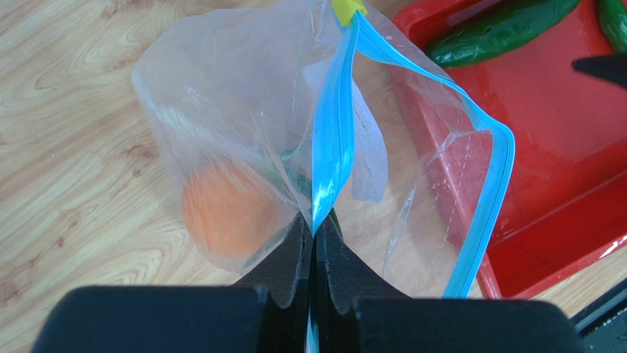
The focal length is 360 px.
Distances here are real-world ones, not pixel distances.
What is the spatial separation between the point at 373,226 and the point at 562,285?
27.3 cm

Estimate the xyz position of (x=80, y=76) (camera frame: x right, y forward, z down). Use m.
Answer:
(-0.203, 0.309, -0.087)

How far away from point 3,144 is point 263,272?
1.135 feet

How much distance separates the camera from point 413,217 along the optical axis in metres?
0.39

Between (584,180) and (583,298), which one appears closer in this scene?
(584,180)

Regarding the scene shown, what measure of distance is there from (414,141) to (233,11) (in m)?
0.22

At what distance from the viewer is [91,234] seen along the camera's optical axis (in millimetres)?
336

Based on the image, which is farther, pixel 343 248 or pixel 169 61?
pixel 169 61

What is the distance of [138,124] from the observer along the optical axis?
1.065 ft

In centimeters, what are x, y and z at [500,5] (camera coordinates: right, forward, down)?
(17.5, 32.9, -16.0)

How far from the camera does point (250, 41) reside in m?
0.33

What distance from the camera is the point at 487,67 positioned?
36.7cm

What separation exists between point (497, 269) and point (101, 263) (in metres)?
0.41

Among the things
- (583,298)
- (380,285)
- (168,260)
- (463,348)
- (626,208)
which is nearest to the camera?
(463,348)

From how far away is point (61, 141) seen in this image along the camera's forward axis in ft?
1.04

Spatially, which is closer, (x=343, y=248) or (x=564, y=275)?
(x=343, y=248)

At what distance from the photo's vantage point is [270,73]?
327 mm

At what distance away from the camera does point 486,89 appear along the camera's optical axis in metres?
0.37

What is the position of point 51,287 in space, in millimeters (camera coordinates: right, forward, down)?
(-251, 340, 107)

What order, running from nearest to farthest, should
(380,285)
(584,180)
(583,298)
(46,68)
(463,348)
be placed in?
(463,348) < (380,285) < (46,68) < (584,180) < (583,298)

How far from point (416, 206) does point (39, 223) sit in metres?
0.37

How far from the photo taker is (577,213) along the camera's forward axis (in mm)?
405

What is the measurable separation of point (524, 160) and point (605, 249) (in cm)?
11.8
